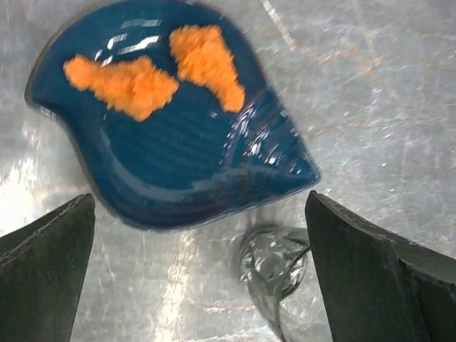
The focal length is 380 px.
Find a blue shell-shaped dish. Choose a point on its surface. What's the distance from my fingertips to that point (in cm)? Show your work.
Where the fingertips would meet: at (199, 205), depth: about 14.9 cm
Blue shell-shaped dish: at (187, 166), depth: about 28.3 cm
Forward = object depth - fingertip depth = 28.3 - 14.9 = 13.4 cm
Right of the fingertips: about -1.1 cm
Down from the fingertips: about -1.2 cm
Straight-line distance = sqrt(forward^2 + right^2 + down^2) = sqrt(13.4^2 + (-1.1)^2 + (-1.2)^2) = 13.5 cm
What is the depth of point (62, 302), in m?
0.113
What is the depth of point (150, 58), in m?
0.267
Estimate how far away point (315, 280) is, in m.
0.335
